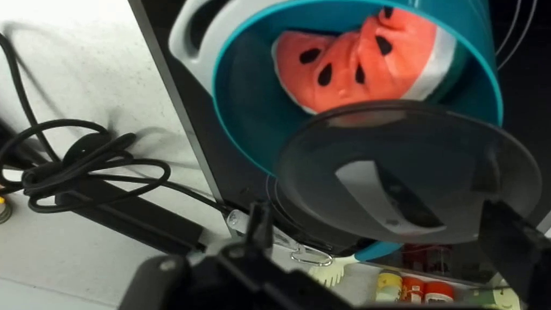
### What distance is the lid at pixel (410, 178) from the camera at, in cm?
About 15.0 cm.

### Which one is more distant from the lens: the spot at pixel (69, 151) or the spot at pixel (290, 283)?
The spot at pixel (69, 151).

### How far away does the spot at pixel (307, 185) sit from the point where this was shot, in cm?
About 16.8 cm.

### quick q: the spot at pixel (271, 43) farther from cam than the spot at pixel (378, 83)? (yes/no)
Yes.

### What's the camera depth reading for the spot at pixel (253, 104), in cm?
About 19.4 cm.

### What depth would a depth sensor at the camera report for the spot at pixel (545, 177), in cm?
About 26.7 cm.

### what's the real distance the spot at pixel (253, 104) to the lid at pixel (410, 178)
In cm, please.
About 8.4 cm.

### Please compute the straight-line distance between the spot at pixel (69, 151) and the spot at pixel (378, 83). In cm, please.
About 30.3 cm.

